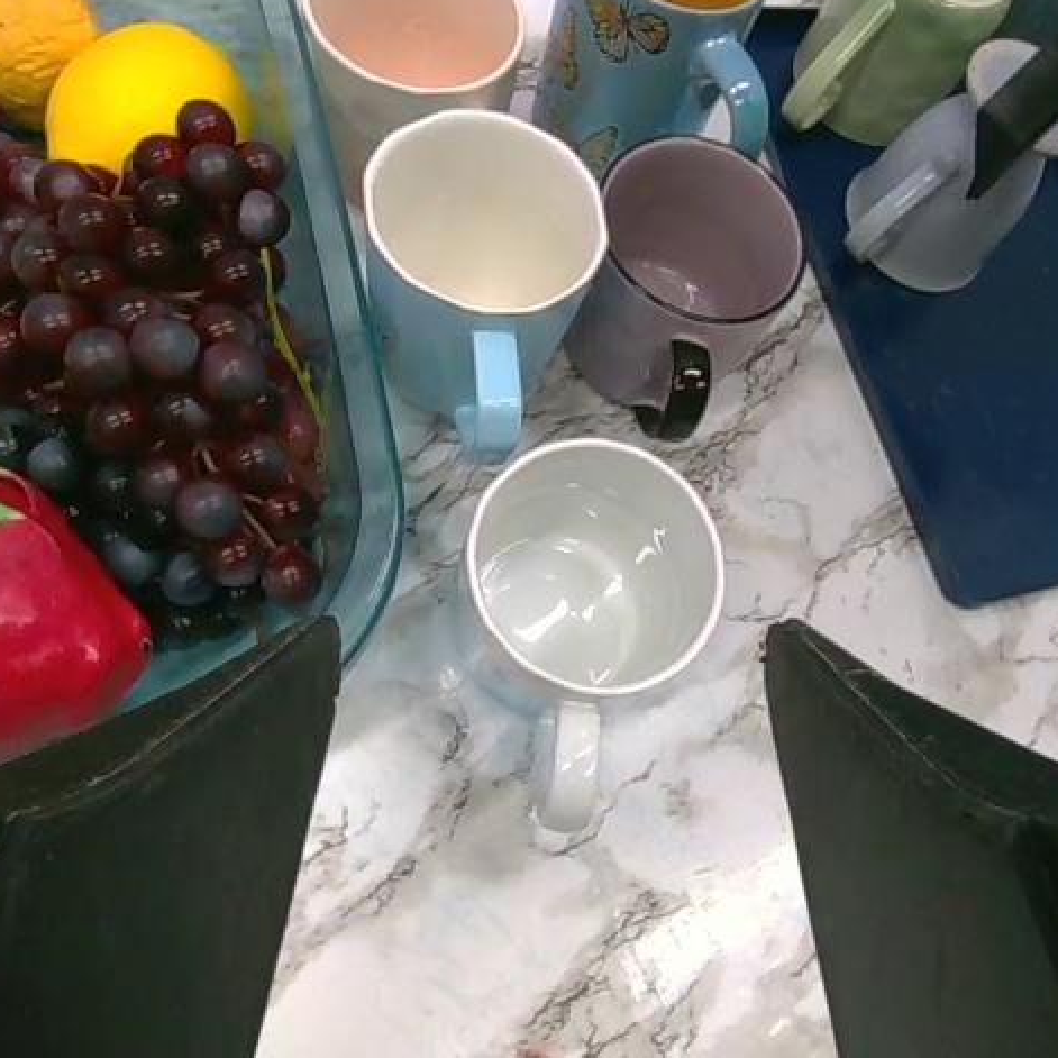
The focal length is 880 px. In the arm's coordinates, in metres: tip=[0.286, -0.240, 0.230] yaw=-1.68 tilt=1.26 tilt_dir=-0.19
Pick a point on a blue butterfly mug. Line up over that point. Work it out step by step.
Blue butterfly mug: at (643, 52)
Spot straight below the gripper: (445, 776)
Gap right in the picture ≈ 0.057 m
Gap up in the picture ≈ 0.279 m
Picture right, in the arm's axes = (cos(yaw), sin(yaw)) = (cos(-1.68), sin(-1.68)) = (-0.109, -0.994)
Picture up, in the arm's axes = (-sin(yaw), cos(yaw)) = (0.994, -0.109)
Move = gap right × picture right + gap up × picture up = 0.057 × (-0.109, -0.994) + 0.279 × (0.994, -0.109) = (0.271, -0.087) m
Target = tip + move = (0.286, -0.240) + (0.271, -0.087) = (0.557, -0.327) m
Distance to move = √(0.271² + (-0.087)²) = 0.285 m
Lined up before the move (within 0.02 m)? 0.285 ≥ 0.02, so no
